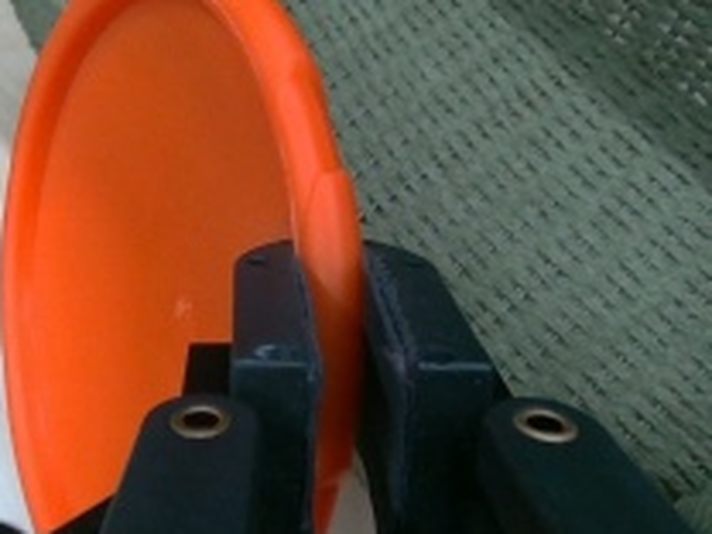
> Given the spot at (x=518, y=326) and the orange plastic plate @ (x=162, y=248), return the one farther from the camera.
The spot at (x=518, y=326)
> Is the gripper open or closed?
Closed on an object.
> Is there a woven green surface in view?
Yes, a green woven material is visible.
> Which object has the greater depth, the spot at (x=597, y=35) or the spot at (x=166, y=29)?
The spot at (x=597, y=35)
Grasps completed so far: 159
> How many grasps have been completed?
159 grasps.
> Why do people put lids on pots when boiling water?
A lid traps heat, so the water boils faster.
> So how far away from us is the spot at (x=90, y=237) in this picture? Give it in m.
0.214 m
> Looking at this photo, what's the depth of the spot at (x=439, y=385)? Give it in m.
0.074 m
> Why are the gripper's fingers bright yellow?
They're dark, not yellow.
